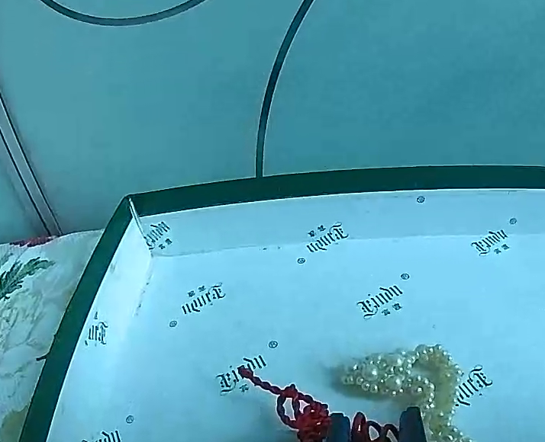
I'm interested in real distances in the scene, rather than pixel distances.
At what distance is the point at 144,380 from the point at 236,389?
1.46 inches

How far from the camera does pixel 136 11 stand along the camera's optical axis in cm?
21.4

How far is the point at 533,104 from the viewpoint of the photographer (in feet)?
0.704

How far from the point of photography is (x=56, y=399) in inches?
5.19

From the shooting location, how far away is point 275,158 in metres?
0.260

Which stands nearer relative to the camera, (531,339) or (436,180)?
(531,339)

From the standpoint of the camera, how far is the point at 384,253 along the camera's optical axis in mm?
192

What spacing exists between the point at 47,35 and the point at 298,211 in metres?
0.173

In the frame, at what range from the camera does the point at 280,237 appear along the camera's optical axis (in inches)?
8.00

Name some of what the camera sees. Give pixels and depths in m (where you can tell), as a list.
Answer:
- green-rimmed box [447, 179]: 0.181 m
- pearl strand [432, 385]
- red knotted cord [304, 419]

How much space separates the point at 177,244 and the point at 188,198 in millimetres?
23

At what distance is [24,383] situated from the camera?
0.572ft

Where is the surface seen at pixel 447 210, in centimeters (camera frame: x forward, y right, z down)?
(18.7, 7.3, -0.6)

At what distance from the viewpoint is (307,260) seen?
0.643ft

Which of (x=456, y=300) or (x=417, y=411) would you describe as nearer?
(x=417, y=411)

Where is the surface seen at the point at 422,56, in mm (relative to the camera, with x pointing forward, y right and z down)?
(212, 69, -83)

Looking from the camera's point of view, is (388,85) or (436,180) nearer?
(436,180)

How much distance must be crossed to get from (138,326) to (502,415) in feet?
0.468
